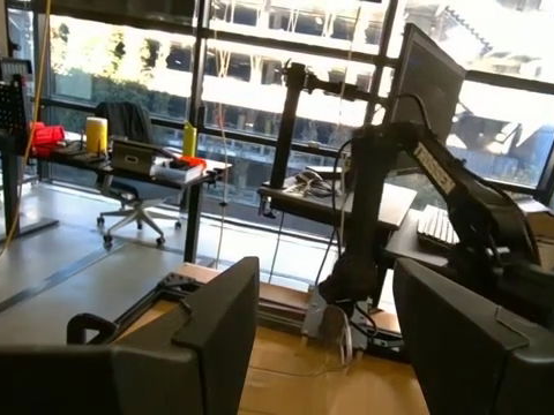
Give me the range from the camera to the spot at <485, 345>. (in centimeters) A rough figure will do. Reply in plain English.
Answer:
In this image, the depth of the spot at <485, 345> is roughly 6 centimeters.
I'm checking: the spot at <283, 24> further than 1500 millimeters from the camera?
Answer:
yes
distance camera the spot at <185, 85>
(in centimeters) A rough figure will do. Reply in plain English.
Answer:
Along the camera's viewing axis, the spot at <185, 85> is 348 centimeters out.
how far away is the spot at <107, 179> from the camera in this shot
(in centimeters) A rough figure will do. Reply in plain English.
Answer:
The spot at <107, 179> appears at a camera distance of 288 centimeters.
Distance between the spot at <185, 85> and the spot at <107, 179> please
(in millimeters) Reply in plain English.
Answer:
The actual distance between the spot at <185, 85> and the spot at <107, 179> is close to 1171 millimeters.
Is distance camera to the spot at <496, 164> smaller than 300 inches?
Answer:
yes
